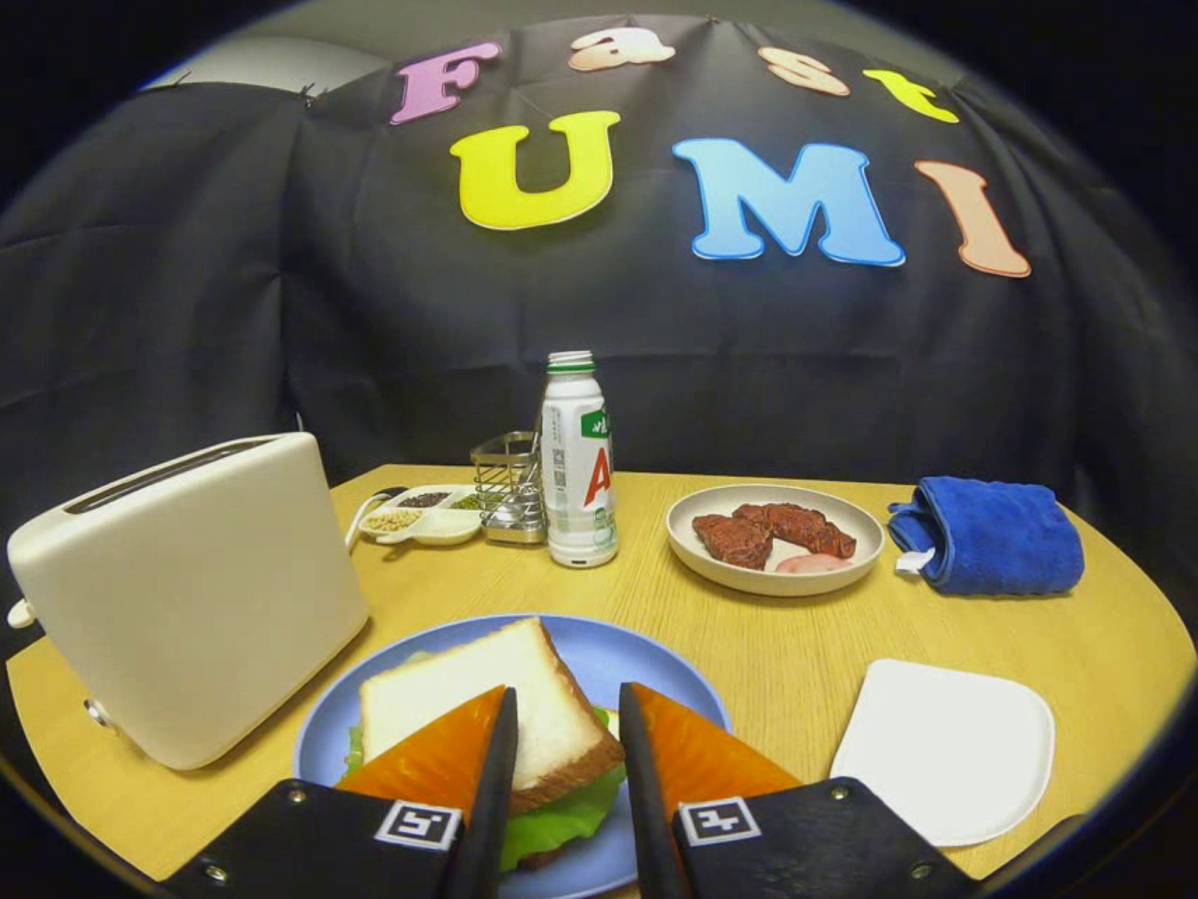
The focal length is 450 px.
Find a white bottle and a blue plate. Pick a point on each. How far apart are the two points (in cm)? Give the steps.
White bottle: at (578, 464), depth ≈ 37.3 cm
Blue plate: at (645, 660), depth ≈ 24.4 cm
Gap across the image ≈ 14.5 cm
Depth gap = 37.3 − 24.4 = 12.9 cm
Total distance = √(gap across the image² + depth gap²) = √(14.5² + 12.9²) = 19.4 cm
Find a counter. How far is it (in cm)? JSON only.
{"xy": [784, 646], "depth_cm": 27.6}
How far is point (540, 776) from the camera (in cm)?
10.9
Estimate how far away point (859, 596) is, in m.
0.318
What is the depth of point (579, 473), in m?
0.376
